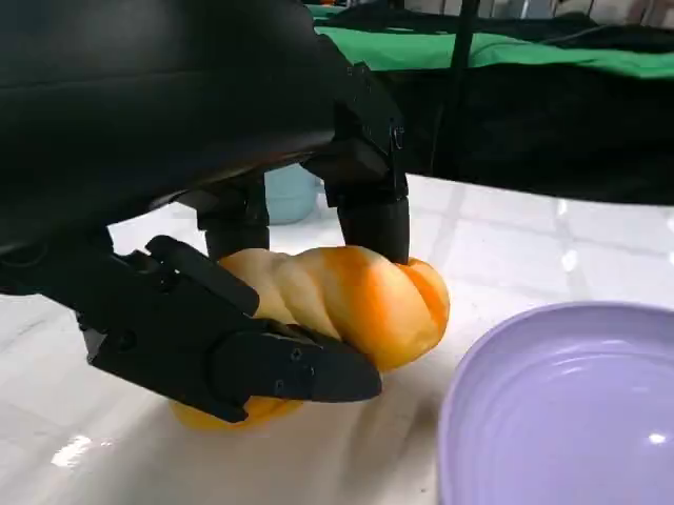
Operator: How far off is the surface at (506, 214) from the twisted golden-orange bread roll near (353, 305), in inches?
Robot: Somewhere around 11.3 in.
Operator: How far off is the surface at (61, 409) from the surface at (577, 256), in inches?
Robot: Somewhere around 13.0 in.
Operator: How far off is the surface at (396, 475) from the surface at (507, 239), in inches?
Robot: Somewhere around 8.9 in.
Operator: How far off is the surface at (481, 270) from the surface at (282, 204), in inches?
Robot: Somewhere around 6.1 in.
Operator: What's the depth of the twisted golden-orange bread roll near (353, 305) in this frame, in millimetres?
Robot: About 127 mm.
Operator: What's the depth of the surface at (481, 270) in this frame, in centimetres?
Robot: I'd say 28.4 cm.
